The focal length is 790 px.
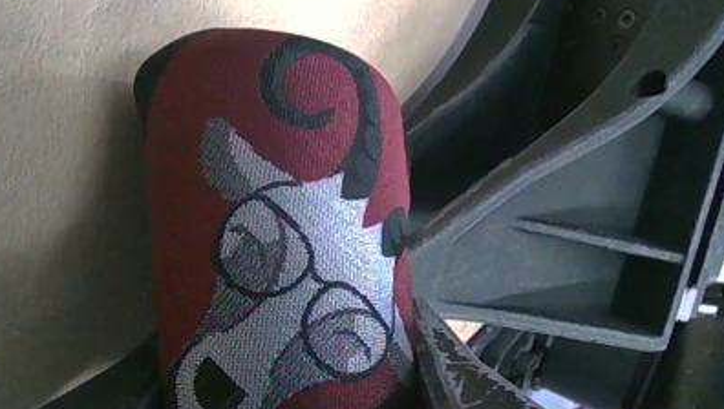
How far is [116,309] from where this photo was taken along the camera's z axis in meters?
0.147

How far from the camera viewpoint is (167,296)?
0.110 m

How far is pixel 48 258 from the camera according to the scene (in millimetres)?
128

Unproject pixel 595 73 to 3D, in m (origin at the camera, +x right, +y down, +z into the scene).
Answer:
(0.067, -0.038, 0.226)

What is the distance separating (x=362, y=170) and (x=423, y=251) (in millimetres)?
53

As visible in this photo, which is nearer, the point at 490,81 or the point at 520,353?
the point at 490,81

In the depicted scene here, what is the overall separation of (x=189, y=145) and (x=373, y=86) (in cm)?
3.0

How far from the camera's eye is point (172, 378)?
104 mm

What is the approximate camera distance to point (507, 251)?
180 millimetres

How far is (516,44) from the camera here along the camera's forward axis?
8.73 inches

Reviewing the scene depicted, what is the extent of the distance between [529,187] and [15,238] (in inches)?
4.27

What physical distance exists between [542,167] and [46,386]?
0.364ft

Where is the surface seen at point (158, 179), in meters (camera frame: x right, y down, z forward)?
(-0.030, -0.004, 0.114)

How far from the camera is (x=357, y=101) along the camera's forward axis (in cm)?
11.7

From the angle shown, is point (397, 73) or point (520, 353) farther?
point (520, 353)

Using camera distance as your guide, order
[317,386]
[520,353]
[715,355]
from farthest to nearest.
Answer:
[520,353] → [715,355] → [317,386]

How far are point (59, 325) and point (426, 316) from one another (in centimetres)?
6.3

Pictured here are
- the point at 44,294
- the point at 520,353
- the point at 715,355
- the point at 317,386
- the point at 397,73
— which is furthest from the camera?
the point at 520,353

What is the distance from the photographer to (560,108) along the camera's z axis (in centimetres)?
23.2

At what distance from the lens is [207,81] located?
0.112 m

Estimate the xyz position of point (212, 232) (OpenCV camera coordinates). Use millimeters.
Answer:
(-21, 4, 108)

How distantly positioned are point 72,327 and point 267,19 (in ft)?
0.227

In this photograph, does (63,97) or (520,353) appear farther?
(520,353)
